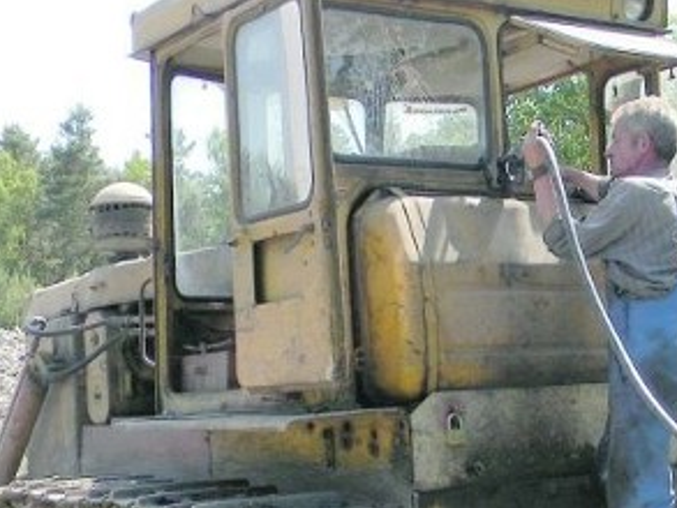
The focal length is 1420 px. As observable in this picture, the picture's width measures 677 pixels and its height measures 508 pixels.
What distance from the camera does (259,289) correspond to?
5.41m

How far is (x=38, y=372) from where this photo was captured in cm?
735

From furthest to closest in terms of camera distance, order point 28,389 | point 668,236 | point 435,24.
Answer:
point 28,389, point 435,24, point 668,236

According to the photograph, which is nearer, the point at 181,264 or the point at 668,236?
the point at 668,236

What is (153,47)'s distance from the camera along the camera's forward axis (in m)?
6.18

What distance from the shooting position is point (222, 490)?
5.36 m

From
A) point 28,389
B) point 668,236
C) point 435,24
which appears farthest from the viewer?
point 28,389

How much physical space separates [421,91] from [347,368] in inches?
51.2

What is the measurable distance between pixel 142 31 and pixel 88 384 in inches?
73.5

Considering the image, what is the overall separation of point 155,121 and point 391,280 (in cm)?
174

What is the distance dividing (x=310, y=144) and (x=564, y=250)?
0.97m

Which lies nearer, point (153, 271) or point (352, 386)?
point (352, 386)

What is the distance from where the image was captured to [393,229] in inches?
199

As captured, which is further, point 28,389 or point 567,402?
point 28,389

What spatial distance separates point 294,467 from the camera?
543cm

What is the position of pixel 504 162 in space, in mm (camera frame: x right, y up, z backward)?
(674, 371, -5733)

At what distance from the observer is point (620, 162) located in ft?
16.6

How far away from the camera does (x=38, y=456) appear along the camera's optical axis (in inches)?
297

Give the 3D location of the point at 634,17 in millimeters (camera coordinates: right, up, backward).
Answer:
(1271, 1022, -6052)

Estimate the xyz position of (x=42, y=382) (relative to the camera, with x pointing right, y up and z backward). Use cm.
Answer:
(-149, -65, -734)

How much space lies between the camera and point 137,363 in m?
6.90

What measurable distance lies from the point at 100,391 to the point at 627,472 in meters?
3.05

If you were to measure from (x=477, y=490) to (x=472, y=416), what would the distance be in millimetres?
332
